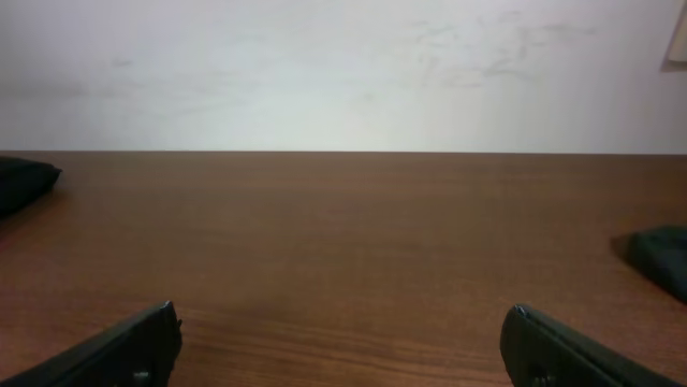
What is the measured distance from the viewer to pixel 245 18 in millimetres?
561

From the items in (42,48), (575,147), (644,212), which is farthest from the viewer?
(42,48)

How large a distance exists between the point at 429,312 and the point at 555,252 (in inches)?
6.42

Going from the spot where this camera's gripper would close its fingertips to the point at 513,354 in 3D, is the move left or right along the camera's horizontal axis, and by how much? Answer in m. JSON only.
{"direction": "right", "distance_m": 0.045}

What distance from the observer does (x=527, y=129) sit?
1.865ft

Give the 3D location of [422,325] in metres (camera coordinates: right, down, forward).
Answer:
(0.070, 0.113, 0.295)

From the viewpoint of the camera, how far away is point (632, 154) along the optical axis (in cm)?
55.3

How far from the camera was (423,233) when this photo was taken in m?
0.405

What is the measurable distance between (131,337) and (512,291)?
0.325 m

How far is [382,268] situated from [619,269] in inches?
9.04

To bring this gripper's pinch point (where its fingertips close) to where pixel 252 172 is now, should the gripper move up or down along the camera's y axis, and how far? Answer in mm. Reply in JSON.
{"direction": "up", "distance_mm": 68}

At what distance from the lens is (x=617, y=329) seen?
278 mm

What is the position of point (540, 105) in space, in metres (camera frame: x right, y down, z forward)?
(0.317, -0.136, 0.547)

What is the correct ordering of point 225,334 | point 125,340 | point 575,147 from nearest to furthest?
1. point 125,340
2. point 225,334
3. point 575,147

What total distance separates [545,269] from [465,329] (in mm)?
119

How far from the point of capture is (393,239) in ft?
1.317

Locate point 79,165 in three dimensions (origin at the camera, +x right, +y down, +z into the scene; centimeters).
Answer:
(-50.7, -5.3, 67.2)

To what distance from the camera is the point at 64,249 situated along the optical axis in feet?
1.411

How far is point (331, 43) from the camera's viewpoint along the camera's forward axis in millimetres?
557

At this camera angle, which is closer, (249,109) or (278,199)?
(278,199)

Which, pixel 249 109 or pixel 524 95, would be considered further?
pixel 249 109

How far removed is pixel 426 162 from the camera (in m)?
0.575

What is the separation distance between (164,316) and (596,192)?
536 millimetres

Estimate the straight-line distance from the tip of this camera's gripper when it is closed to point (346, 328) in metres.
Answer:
0.219

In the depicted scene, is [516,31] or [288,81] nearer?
[516,31]

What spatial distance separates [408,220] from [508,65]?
0.302 meters

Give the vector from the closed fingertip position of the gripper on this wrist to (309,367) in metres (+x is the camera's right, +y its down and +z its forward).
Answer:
(-0.024, 0.101, 0.174)
